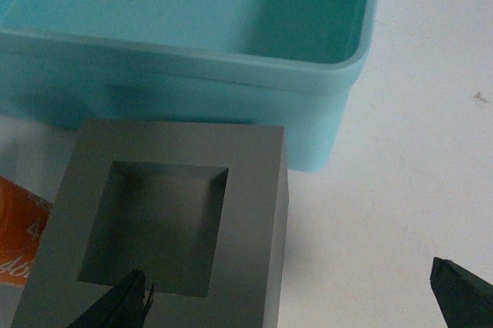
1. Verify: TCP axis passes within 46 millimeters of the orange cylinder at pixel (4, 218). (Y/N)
N
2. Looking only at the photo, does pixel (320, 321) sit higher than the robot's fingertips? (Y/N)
N
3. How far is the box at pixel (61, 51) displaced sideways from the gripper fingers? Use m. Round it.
0.09 meters left
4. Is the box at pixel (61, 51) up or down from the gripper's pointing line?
up
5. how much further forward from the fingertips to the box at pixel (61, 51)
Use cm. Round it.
9 centimeters
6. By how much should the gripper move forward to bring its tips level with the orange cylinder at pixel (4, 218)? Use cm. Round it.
5 centimeters
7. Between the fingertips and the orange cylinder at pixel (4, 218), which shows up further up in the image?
the orange cylinder at pixel (4, 218)
